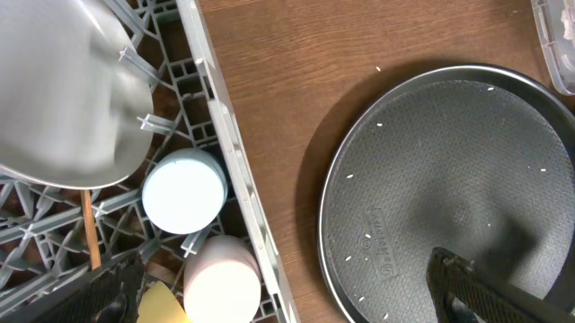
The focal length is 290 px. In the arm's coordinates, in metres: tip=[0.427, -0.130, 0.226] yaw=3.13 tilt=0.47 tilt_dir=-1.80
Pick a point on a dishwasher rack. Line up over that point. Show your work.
Dishwasher rack: pixel (45, 255)
Spot straight below the gripper: (264, 191)
Gap right in the image: about -0.217 m
Gap up in the image: about -0.062 m
Image right, in the arm's axes = (cos(yaw), sin(yaw)) = (cos(3.13), sin(3.13)) = (-1.000, 0.012)
Image up, in the arm's axes = (-sin(yaw), cos(yaw)) = (-0.012, -1.000)
Move = gap right * image right + gap up * image up = -0.217 * (-1.000, 0.012) + (-0.062) * (-0.012, -1.000) = (0.218, 0.059) m
Goal = tip + move = (0.427, -0.130) + (0.218, 0.059) = (0.645, -0.071) m
Distance to move = sqrt(0.218^2 + 0.059^2) = 0.226 m
Already lined up (within 0.02 m)? 0.226 >= 0.02, so no
